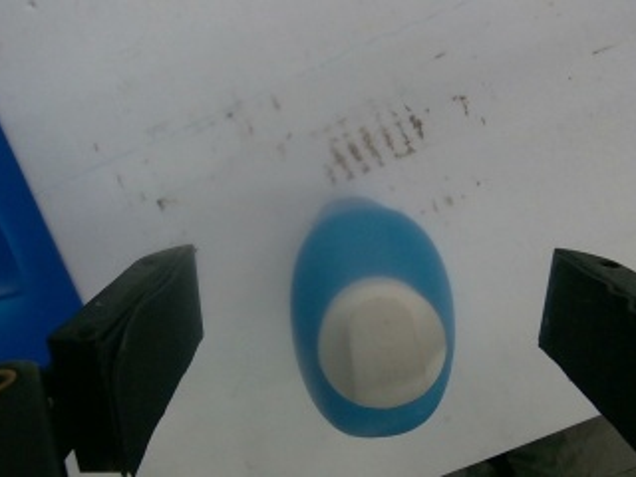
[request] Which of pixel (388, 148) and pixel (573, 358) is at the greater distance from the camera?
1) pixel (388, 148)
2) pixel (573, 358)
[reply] 1
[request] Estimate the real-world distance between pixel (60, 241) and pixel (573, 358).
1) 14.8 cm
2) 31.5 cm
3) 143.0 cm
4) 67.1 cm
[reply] 2
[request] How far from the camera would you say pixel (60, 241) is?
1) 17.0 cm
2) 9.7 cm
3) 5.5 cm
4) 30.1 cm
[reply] 4
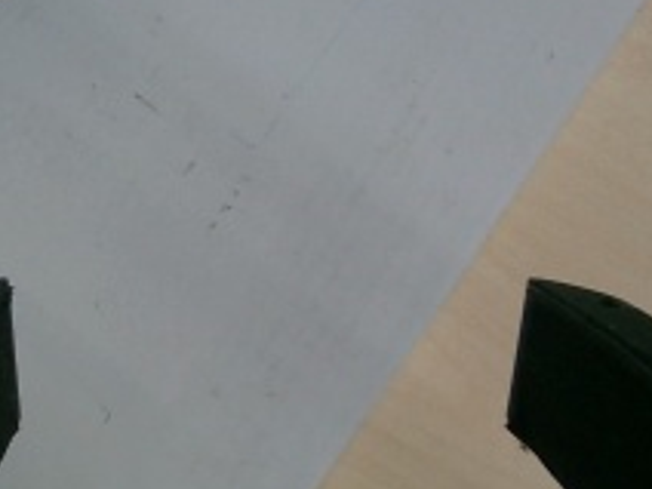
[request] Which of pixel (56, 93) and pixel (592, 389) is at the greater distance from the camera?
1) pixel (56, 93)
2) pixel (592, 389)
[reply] 1
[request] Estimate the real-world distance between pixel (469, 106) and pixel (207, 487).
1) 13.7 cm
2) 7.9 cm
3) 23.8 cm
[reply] 3
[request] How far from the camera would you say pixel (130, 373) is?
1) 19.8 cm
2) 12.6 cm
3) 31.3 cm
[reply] 3
